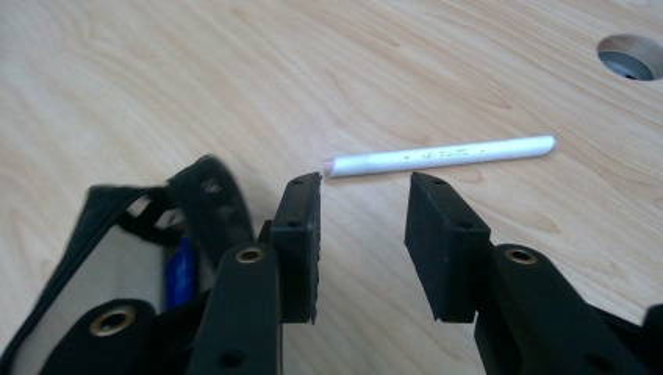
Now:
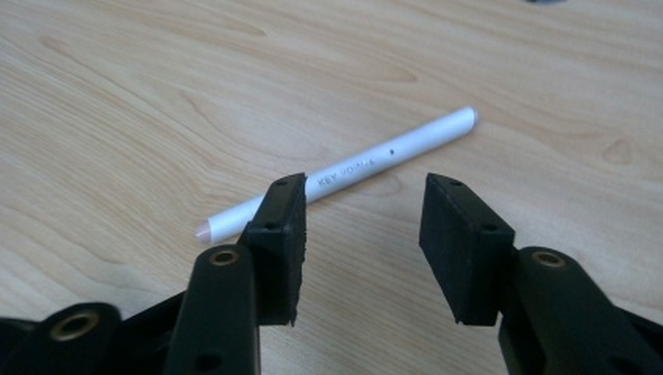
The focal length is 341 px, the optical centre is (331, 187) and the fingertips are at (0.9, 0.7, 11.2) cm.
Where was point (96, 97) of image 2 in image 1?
[263, 57]
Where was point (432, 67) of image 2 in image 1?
[525, 103]
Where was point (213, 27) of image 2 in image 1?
[361, 31]
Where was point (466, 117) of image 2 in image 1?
[544, 144]
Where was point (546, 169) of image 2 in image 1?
[602, 199]
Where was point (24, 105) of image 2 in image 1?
[211, 49]
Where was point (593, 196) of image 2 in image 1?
[637, 228]
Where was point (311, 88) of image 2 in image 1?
[426, 92]
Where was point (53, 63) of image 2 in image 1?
[237, 26]
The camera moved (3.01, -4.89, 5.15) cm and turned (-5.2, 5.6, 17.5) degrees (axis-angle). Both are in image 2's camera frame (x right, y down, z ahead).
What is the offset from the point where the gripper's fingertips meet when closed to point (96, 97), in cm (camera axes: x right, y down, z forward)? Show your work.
In image 1: (263, 57)
Lens distortion: small
Without the rotation = (263, 57) rotated by (5.2, -5.6, -17.5) degrees = (181, 50)
Parallax in x = 181 − 96 = 85 px
Pixels from centre = 181 − 331 = -150 px
Depth = (focal length × move right − pixels from centre × move ahead) / parallax = (341 × 3.01 − (-150) × 5.15) / 85 = (1026.41 − (-772.5)) / 85 = 1798.91 / 85 = 21.2 cm
Right of the camera ≈ -14.8 cm
Down from the camera ≈ -5.6 cm
Offset = (right, down, depth) − fingertips = (-14.8, -5.6, 21.2) − (0.9, 0.7, 11.2) = (-15.7, -6.3, 10.0) cm
Between the fingers? no
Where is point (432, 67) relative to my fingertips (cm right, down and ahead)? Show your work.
In image 1: (525, 103)
Lens distortion: small
Without the rotation = (525, 103) rotated by (5.2, -5.6, -17.5) degrees = (451, 25)
Parallax in y = 25 − 67 = -42 px
Pixels from centre = 25 − 187 = -162 px
Depth = (focal length × move down − pixels from centre × move ahead) / parallax = (341 × (-4.89) − (-162) × 5.15) / (-42) = (-1667.49 − (-834.3)) / (-42) = -833.19 / (-42) = 19.8 cm
Right of the camera = (x − centre x) × depth / focal length = (432 − 331) × 19.8 / 341 = 5.9 cm
Down from the camera = (y − centre y) × depth / focal length = (67 − 187) × 19.8 / 341 = -7.0 cm
Offset = (right, down, depth) − fingertips = (5.9, -7.0, 19.8) − (0.9, 0.7, 11.2) = (5.0, -7.7, 8.6) cm
Between the fingers? no
